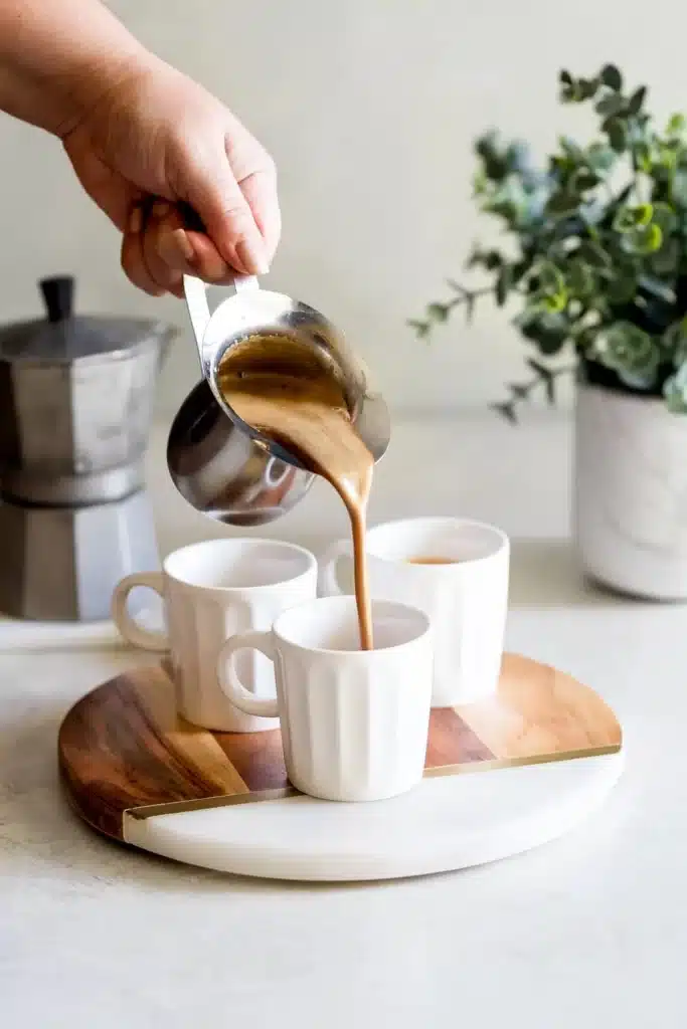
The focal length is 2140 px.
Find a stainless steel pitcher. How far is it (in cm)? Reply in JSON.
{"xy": [239, 446], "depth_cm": 111.4}
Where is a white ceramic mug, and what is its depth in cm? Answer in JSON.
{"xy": [343, 695], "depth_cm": 96.3}
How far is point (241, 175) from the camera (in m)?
1.127
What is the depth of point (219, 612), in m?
1.057
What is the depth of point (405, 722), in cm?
97.3
